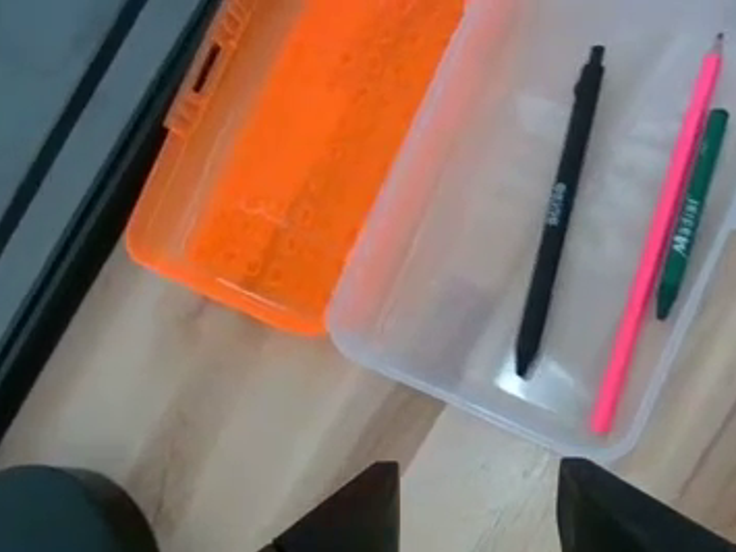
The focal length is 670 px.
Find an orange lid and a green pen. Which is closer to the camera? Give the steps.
Orange lid: pixel (305, 150), depth ≈ 34.5 cm
Green pen: pixel (695, 187), depth ≈ 26.2 cm
Compare the depths: 26.2 < 34.5
Closer to the camera: green pen
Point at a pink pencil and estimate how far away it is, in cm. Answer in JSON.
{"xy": [658, 243], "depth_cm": 26.5}
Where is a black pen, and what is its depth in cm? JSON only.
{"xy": [558, 214], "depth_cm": 27.8}
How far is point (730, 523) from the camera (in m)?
0.243
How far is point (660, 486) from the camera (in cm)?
25.4
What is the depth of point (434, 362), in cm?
29.5
